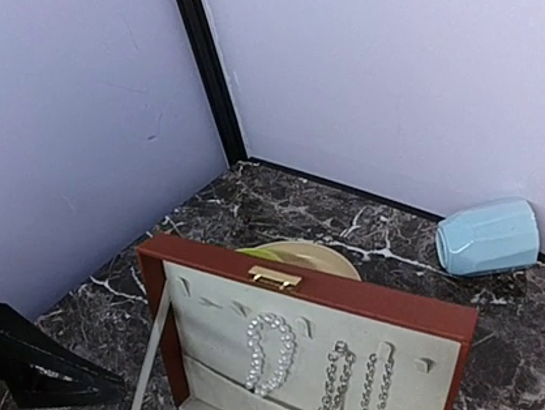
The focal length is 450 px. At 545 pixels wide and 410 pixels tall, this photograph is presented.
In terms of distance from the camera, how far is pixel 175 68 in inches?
28.90

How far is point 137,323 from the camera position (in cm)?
55.1

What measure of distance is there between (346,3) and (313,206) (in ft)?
0.98

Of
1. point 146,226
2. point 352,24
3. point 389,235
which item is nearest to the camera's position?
point 352,24

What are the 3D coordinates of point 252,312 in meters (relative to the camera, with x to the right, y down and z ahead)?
(-0.013, 0.073, 0.299)

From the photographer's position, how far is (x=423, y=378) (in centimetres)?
24.2

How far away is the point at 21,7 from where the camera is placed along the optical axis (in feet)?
1.67

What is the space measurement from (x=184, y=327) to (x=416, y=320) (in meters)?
0.20

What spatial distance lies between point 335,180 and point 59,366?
600mm

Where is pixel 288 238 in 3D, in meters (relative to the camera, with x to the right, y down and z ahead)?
(0.023, 0.047, 0.628)

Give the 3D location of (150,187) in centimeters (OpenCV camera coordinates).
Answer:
(-21.2, -3.2, 76.1)

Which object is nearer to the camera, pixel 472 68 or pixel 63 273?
pixel 472 68

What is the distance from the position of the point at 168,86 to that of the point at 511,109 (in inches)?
21.13

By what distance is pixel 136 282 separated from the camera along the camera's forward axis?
0.62 meters

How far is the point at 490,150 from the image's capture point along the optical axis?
50.4 cm

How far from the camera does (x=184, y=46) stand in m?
0.73

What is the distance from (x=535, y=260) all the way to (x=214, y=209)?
0.48 m

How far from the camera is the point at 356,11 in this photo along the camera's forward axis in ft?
1.73

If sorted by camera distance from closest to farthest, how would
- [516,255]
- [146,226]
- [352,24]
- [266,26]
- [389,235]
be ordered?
[516,255] < [352,24] < [389,235] < [266,26] < [146,226]

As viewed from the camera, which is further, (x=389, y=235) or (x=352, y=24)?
(x=389, y=235)

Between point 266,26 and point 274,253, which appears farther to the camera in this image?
point 266,26

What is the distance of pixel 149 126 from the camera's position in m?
0.73

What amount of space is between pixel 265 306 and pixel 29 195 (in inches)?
18.59
